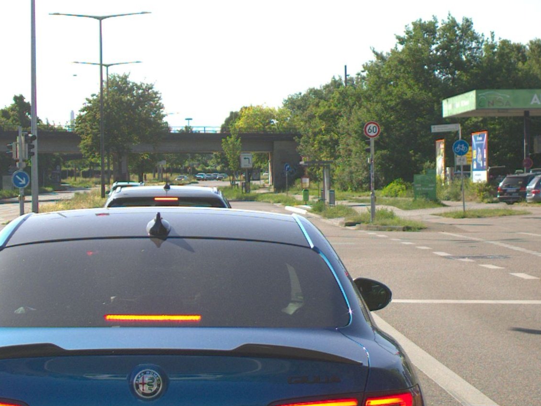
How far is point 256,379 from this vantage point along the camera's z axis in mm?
4595

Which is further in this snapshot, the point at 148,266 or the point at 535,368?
the point at 535,368

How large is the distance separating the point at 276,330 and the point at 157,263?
46 centimetres

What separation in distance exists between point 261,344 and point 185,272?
1.09ft

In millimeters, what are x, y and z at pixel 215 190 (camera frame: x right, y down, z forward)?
(-541, -117, 16045)

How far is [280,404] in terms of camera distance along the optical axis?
4572 mm

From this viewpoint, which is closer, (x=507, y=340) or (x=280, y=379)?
(x=280, y=379)

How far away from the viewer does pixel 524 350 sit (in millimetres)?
15399

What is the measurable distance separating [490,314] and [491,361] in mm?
5098

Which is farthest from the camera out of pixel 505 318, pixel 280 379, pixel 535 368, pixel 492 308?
pixel 492 308

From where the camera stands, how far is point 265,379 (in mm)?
4582

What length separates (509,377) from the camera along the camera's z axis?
13.2m

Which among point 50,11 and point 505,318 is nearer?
point 505,318

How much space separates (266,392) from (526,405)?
7.24m

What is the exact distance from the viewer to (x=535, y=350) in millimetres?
15386

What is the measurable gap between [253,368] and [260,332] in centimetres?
32

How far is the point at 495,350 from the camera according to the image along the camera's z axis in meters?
15.3

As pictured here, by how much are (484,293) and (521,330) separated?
208 inches

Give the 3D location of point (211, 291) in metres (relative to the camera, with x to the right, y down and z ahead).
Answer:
(-0.18, 0.27, 4.98)

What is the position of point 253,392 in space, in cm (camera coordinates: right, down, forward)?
(-5, 53, 461)

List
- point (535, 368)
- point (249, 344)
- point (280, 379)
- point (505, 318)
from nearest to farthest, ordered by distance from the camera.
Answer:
point (280, 379)
point (249, 344)
point (535, 368)
point (505, 318)

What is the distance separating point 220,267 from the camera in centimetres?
516

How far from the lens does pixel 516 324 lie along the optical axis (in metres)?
18.1
